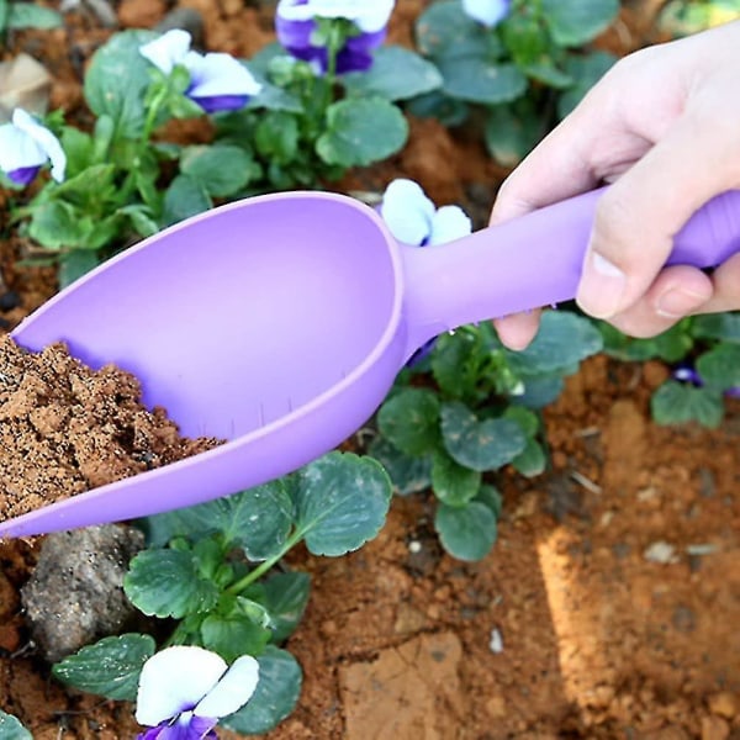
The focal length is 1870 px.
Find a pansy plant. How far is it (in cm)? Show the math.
Position in the image: (228, 601)
Edge pixels: (137, 719), (359, 458)
Size in the image = sqrt((359 - 137)^2 + (719 - 458)^2) = 343 px
True size ≈ 14.0 cm
Depth = focal length * true size / size in the image = 1870 * 14.0 / 343 = 76.3 cm
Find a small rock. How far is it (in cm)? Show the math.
Position in the image: (80, 587)
Edge pixels: (42, 653), (116, 526)
Size in the image = sqrt((116 - 42)^2 + (653 - 526)^2) = 147 px
True size ≈ 6.0 cm
Depth = focal length * true size / size in the image = 1870 * 6.0 / 147 = 76.3 cm
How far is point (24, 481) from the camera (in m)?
0.71
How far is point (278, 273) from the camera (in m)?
0.75
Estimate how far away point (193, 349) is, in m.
0.75
